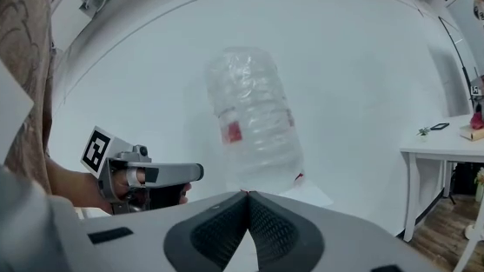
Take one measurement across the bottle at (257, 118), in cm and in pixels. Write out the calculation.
Physical span ≈ 23.2 cm
Opposite edges: (220, 128), (290, 111)
Apparent span = √((290 - 220)² + (128 - 111)²) = 72 px
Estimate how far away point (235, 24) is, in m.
0.702
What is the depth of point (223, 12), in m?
0.722
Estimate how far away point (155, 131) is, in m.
0.655
